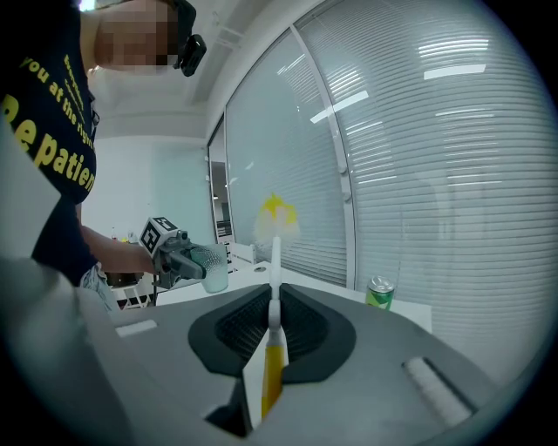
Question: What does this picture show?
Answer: A wide-angle view from a gripper over a grey table, with a person in a dark printed shirt on the left holding another device that grips a clear cup.

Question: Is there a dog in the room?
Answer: No, there is no dog in view.

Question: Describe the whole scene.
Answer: A gripper with dark jaws holds a slim white and yellow tool above a grey table in a bright room. On the left, a person whose face is blurred out stands with a hand-held device gripping a clear cup. Large glass panels with closed white blinds fill the right side, and a green can stands near the far edge of the table.

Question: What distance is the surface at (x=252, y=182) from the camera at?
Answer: 92.1 cm.

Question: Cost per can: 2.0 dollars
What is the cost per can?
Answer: 2.0 dollars

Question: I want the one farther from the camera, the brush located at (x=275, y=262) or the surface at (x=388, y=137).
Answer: The surface at (x=388, y=137).

